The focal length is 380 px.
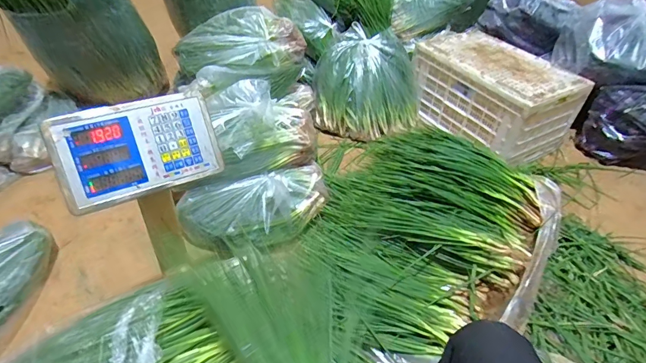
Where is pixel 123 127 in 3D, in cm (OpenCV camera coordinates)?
(-31.6, -8.6, 60.3)

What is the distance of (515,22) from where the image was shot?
1583mm

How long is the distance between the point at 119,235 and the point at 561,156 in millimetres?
1580

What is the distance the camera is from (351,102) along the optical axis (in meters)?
1.43

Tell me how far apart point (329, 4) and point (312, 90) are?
0.44 metres

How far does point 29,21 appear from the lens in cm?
116.3

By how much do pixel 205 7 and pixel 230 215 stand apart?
0.99 m

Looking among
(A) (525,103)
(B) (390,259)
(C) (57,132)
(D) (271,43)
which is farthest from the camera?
(D) (271,43)

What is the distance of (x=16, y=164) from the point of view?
3.993 feet

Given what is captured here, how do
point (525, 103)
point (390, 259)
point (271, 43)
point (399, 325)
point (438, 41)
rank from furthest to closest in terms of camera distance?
1. point (438, 41)
2. point (271, 43)
3. point (525, 103)
4. point (390, 259)
5. point (399, 325)

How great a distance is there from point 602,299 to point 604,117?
30.72 inches

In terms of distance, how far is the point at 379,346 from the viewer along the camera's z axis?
84.7 centimetres

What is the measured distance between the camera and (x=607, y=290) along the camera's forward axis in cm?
96.4

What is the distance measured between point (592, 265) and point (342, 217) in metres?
0.68

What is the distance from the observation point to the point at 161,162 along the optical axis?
62.6 cm

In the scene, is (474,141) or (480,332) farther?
(474,141)

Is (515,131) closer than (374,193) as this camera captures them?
No

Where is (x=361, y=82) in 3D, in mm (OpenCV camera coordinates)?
(144, -373, 1420)

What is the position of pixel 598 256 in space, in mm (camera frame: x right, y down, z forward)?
(763, 207, 1054)

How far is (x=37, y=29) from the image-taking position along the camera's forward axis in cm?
118.3

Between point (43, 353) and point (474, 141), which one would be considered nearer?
point (43, 353)

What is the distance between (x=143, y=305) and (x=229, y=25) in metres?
1.06

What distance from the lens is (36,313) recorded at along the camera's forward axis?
88.2 cm
